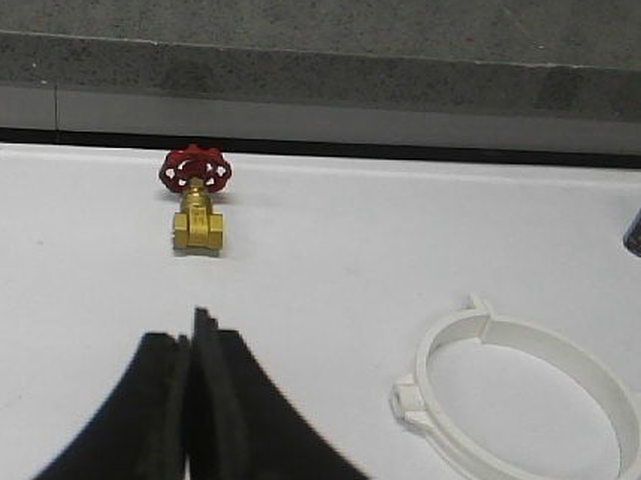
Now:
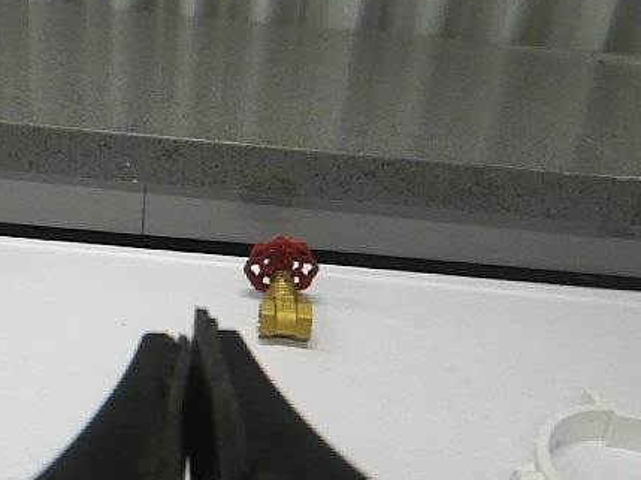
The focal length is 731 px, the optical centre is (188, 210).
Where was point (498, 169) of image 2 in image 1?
[410, 61]
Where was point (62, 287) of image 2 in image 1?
out of view
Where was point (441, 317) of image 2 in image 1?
[348, 211]
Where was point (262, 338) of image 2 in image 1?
[176, 250]
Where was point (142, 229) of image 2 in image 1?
[55, 124]
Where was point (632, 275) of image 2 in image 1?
[532, 151]
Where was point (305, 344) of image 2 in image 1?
[217, 253]
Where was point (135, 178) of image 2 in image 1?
[43, 79]
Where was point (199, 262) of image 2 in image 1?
[116, 159]
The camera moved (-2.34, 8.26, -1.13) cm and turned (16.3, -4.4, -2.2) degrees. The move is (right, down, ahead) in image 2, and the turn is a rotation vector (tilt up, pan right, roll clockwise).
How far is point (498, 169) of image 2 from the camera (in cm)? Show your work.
Same point in image 1: (410, 61)
Lens distortion: small
With the camera's turn undone = (410, 61) rotated by (-16.3, 4.4, 2.2) degrees = (471, 280)
Shift in y = 280 - 169 = 111 px
Pixels from centre = 280 - 210 = 70 px
Depth = (focal length * move down - pixels from centre * move ahead) / shift = (731 * 8.26 - 70 * (-1.13)) / 111 = (6038.06 - (-79.1)) / 111 = 6117.16 / 111 = 55.1 cm
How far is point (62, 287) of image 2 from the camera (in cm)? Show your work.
Same point in image 1: out of view, so can't triangulate
Depth ~ 53.1 cm
